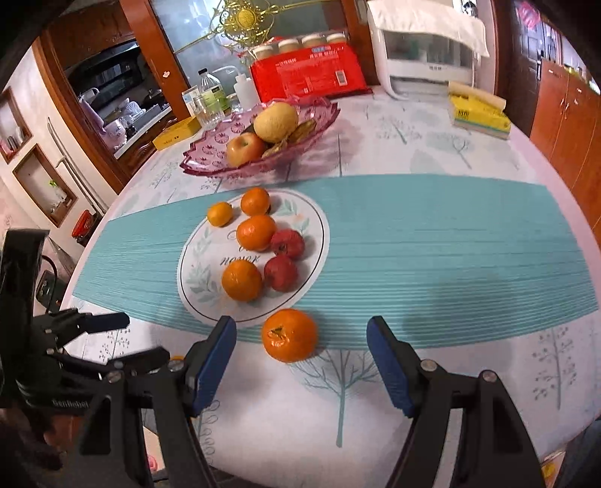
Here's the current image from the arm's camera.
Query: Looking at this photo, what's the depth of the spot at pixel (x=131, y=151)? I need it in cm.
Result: Approximately 113.8 centimeters
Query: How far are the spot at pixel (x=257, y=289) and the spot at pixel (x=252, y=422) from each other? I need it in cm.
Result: Approximately 12.5 centimeters
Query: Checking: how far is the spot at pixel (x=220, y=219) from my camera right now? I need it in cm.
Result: Approximately 28.8 centimeters
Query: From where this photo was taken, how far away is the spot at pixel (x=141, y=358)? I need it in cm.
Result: Approximately 12.2 centimeters
